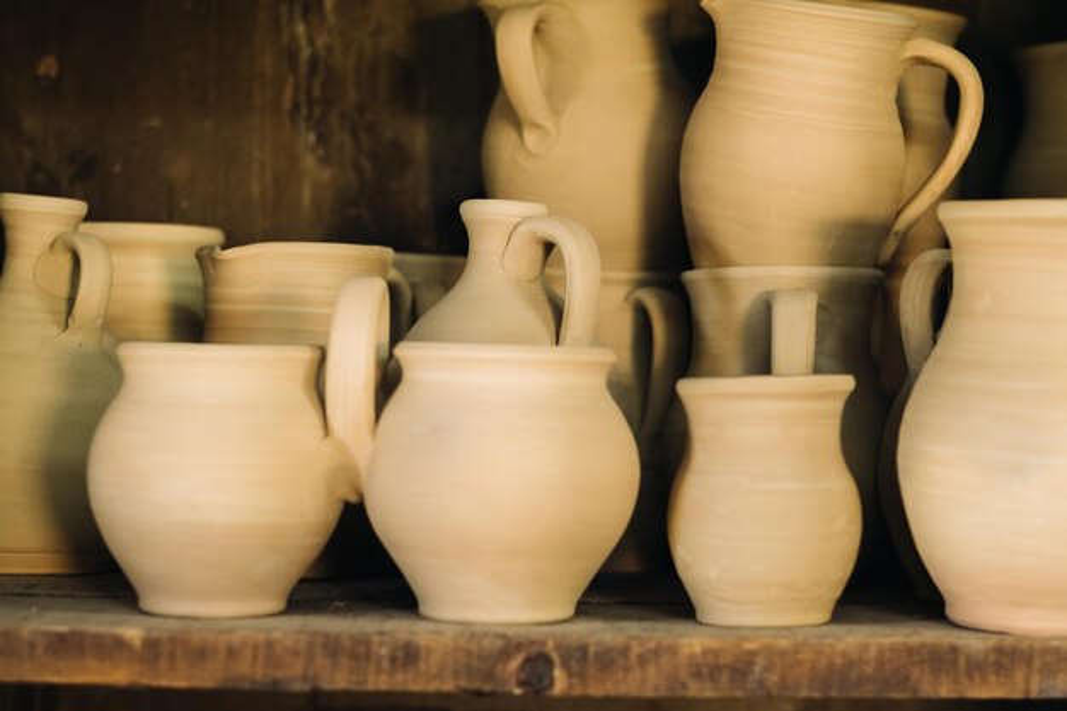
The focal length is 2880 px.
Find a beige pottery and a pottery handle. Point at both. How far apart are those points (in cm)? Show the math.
Beige pottery: pixel (236, 462), depth ≈ 115.0 cm
Pottery handle: pixel (958, 135), depth ≈ 126.5 cm
Difference across the image ≈ 33.6 cm
Depth difference = 126.5 - 115.0 = 11.5 cm
Straight-line distance = sqrt(difference across the image^2 + depth difference^2) = sqrt(33.6^2 + 11.5^2) = 35.5 cm
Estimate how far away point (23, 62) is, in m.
1.425
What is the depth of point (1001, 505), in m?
1.130
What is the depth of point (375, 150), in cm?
144.9
